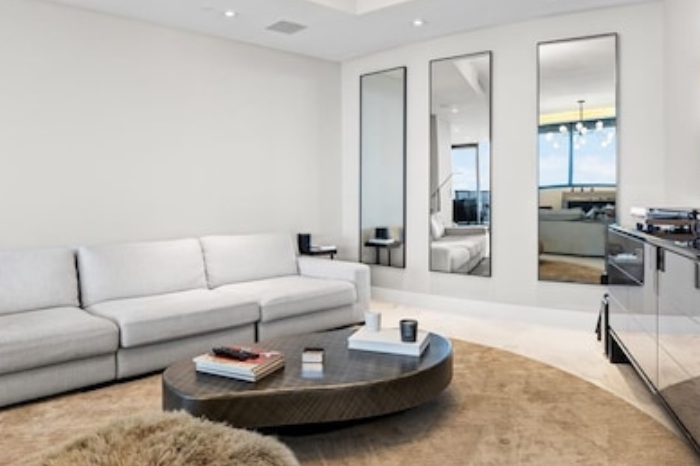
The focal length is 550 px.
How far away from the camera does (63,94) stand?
4214 millimetres

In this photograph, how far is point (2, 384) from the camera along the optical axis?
2.97 metres

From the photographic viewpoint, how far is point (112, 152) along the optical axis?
4516 millimetres

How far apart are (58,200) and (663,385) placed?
13.8 ft

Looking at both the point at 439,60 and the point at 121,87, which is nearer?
the point at 121,87

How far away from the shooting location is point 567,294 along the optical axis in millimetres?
5004

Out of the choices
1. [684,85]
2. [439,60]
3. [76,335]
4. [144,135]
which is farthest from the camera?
[439,60]

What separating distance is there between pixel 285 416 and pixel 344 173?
4.21 m

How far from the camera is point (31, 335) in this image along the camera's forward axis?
9.94 feet

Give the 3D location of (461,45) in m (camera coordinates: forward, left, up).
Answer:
(5.39, -1.09, 1.85)

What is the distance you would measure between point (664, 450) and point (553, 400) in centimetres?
68

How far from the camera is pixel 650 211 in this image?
342 centimetres

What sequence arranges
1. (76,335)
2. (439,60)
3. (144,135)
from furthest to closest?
(439,60) > (144,135) > (76,335)

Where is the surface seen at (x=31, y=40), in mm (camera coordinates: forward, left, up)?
(4025, 2432, 1470)

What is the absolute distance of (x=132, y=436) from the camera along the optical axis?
1.64 meters

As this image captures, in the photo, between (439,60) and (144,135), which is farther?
(439,60)

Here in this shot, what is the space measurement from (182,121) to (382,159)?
87.4 inches

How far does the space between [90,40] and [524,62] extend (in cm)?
377

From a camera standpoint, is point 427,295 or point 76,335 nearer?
point 76,335

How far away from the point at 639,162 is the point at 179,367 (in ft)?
13.1

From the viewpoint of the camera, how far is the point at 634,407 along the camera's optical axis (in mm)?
3140

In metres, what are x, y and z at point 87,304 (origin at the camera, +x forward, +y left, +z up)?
(3.87, 1.87, -0.51)

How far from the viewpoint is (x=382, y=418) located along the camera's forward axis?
294 cm
